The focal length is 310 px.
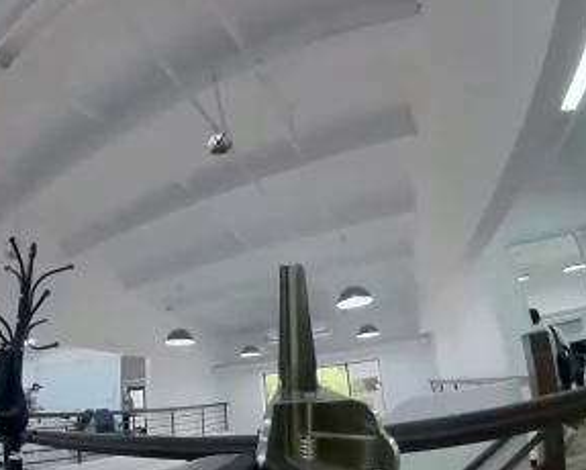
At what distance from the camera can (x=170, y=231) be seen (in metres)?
4.556

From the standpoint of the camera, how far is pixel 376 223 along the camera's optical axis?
495.8cm

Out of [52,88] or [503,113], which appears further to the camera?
[52,88]

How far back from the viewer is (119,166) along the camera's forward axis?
3.375 meters

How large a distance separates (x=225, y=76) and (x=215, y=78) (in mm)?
91

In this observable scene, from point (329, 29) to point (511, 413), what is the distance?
2.775m

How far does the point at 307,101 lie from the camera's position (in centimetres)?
314.2

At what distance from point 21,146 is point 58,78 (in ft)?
3.301

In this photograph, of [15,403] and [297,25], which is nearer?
[15,403]

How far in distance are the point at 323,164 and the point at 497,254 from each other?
2261mm

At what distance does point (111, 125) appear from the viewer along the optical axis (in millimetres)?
2842

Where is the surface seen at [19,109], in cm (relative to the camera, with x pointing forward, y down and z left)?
(235.2, -135.8, 253.8)

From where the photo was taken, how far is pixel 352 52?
107.07 inches

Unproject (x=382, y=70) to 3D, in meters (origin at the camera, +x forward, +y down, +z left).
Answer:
(2.920, -1.602, -0.861)

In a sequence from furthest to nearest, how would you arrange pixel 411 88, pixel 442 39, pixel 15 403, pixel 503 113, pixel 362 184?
pixel 362 184
pixel 411 88
pixel 442 39
pixel 503 113
pixel 15 403

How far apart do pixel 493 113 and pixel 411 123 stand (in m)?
1.961

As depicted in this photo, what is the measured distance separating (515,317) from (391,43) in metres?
2.894

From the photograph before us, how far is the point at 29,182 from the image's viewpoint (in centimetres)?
310.5

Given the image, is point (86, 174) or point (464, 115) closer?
point (464, 115)

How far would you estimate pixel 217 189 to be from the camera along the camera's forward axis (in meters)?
3.951

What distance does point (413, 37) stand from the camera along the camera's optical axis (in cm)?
261.0

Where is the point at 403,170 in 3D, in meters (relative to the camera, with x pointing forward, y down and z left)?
(4.140, -0.886, -1.461)

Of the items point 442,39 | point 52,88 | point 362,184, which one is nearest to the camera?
point 442,39
